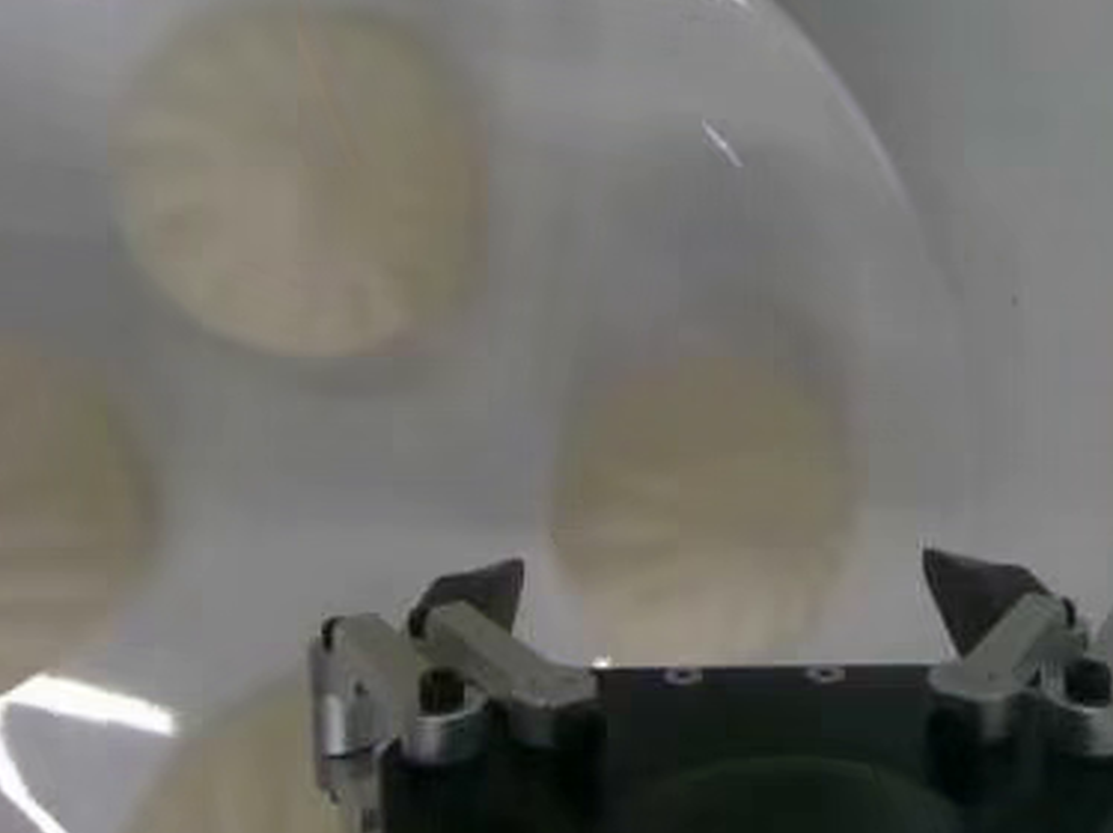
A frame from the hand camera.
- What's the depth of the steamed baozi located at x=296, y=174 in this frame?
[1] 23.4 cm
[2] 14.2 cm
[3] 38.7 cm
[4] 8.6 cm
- [1] 23.4 cm
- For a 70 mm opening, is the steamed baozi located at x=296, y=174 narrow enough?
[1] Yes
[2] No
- [2] No
